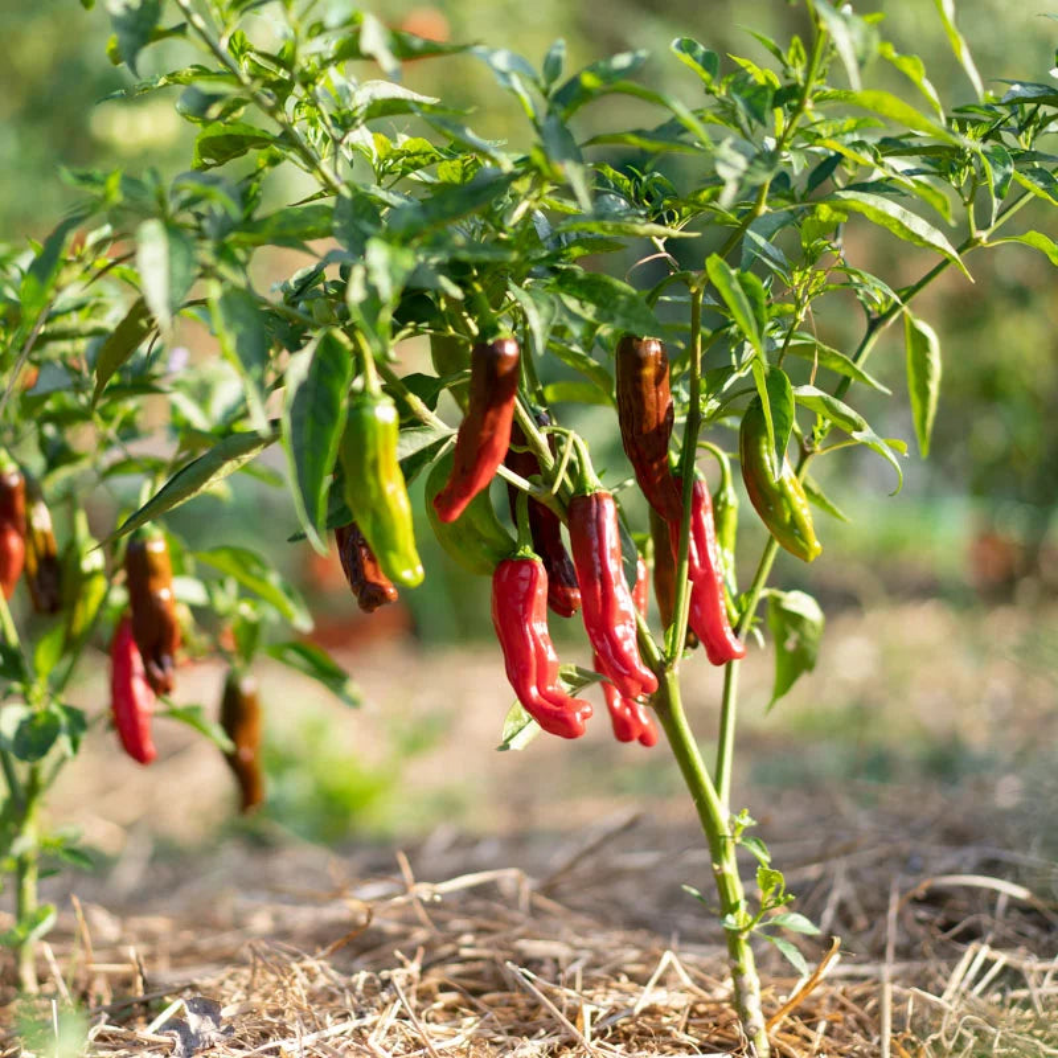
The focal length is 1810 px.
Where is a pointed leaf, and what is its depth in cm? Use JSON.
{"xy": [199, 476], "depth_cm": 75.3}
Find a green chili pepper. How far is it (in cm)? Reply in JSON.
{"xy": [380, 486], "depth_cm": 71.4}
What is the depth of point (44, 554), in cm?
98.4
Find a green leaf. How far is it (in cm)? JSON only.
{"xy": [315, 426], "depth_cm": 66.7}
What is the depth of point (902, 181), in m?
0.746
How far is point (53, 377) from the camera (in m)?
0.925
